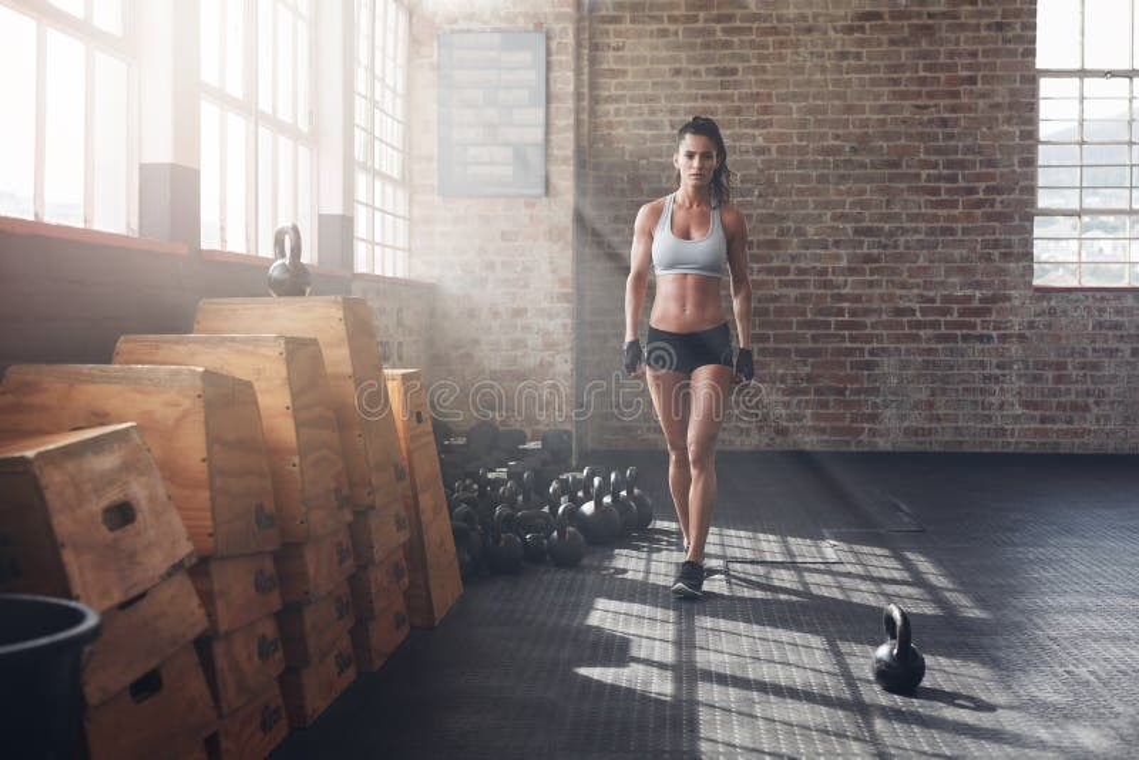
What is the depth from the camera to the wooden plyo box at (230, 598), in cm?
239.1
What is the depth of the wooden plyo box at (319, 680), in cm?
275.2
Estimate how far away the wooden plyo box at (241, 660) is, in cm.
237.1
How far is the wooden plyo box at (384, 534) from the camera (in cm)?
316.4
